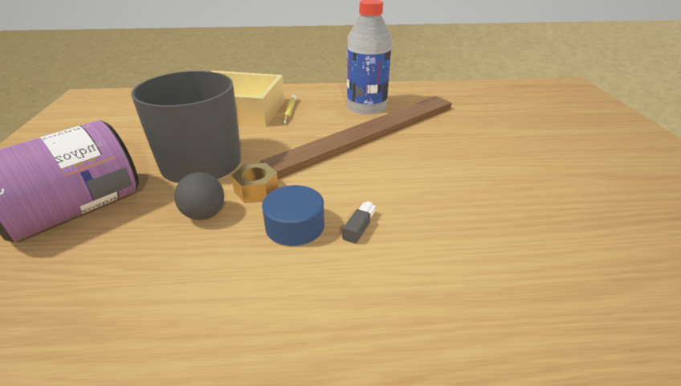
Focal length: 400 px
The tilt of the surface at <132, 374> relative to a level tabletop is 0 deg.
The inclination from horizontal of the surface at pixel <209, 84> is 89 deg.
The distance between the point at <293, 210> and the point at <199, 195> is 82 mm.
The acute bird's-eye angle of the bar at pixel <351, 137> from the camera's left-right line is 39 deg.
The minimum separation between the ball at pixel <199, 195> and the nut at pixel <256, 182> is 16 mm.
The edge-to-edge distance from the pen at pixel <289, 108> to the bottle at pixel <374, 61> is 75 mm.
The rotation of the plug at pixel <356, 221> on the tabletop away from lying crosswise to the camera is 65 deg.
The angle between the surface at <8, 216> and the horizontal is 87 deg.
